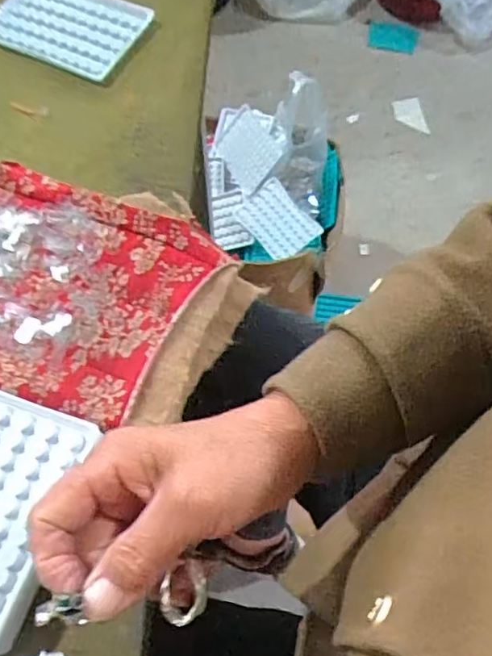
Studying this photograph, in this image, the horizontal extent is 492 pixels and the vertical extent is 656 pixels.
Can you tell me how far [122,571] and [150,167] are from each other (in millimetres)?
329

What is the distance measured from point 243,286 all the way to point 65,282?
0.406 ft

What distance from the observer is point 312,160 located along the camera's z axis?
37.62 inches

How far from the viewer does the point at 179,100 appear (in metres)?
0.50

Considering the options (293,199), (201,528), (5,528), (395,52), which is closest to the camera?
(201,528)

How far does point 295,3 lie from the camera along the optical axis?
5.318ft

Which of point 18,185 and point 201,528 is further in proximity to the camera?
point 18,185

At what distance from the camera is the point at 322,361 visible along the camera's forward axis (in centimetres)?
27.0

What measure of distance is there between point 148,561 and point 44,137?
37.8 cm

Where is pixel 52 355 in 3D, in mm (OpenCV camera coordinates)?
(-124, 18, 368)

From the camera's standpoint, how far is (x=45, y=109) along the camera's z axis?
481 millimetres

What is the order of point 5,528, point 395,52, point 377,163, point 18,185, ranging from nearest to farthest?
point 5,528 → point 18,185 → point 377,163 → point 395,52

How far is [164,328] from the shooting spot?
37.0 centimetres

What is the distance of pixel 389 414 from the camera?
265mm

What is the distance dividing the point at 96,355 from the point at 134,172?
16.7 cm

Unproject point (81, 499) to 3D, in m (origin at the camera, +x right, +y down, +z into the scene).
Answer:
(-0.068, 0.072, 0.234)

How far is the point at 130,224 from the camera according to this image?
1.336ft

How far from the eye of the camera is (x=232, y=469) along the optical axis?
0.23 m

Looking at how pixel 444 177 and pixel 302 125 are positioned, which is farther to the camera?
pixel 444 177

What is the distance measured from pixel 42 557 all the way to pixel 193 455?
73mm

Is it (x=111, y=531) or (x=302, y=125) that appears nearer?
(x=111, y=531)

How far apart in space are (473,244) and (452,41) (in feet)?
5.13

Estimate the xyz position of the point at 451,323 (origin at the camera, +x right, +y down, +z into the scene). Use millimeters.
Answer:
(99, -2, 272)
